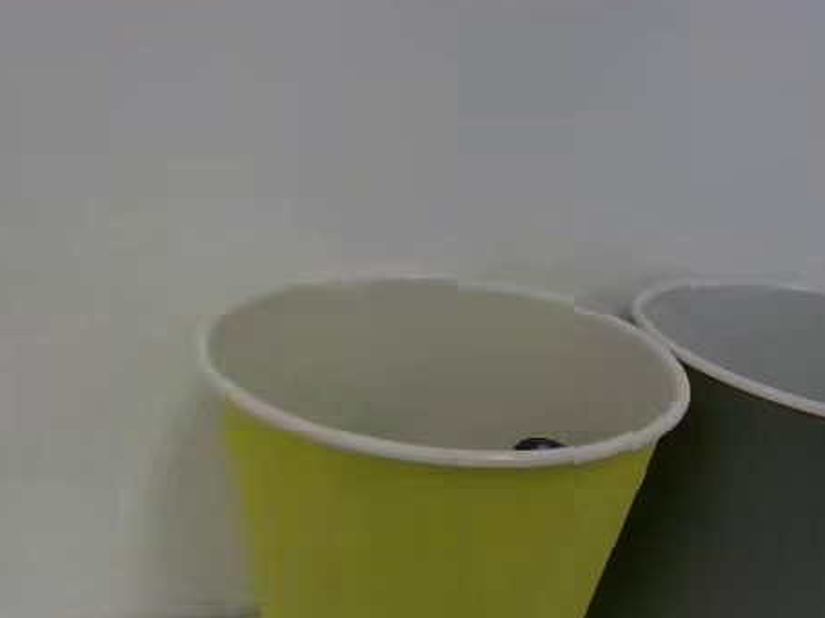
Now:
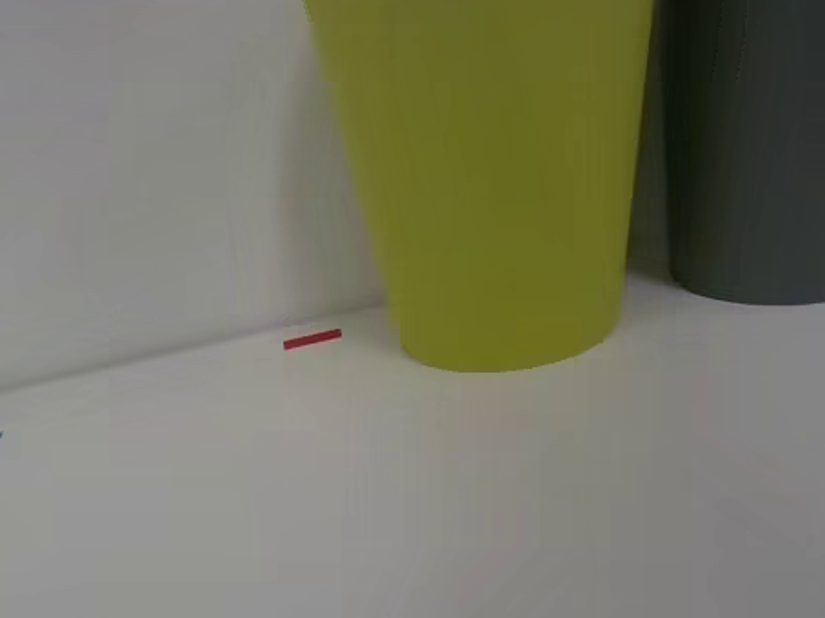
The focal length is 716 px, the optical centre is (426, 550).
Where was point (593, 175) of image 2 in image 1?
out of view
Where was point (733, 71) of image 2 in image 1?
[694, 543]
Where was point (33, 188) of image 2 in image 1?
out of view
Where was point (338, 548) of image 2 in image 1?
out of view
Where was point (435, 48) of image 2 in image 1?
[380, 556]
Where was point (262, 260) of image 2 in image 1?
[114, 569]
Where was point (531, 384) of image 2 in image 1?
out of view
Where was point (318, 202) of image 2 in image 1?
[197, 521]
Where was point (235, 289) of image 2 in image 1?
[72, 594]
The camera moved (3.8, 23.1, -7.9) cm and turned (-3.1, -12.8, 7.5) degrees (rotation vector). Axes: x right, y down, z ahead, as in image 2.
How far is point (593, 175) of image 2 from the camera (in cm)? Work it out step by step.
Same point in image 1: out of view, so can't triangulate
Estimated depth ≈ 39.8 cm
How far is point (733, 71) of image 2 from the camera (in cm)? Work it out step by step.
Same point in image 1: (694, 543)
Lens distortion: small
With the camera's turn undone = (694, 543) rotated by (3.1, 12.8, -7.5) degrees = (891, 450)
Parallax in y = 450 − 71 = 379 px
Pixels from centre = 450 − 550 = -100 px
Depth = (focal length × move down − pixels from centre × move ahead) / parallax = (716 × 23.1 − (-100) × (-7.9)) / 379 = (16539.6 − 790) / 379 = 15749.6 / 379 = 41.6 cm
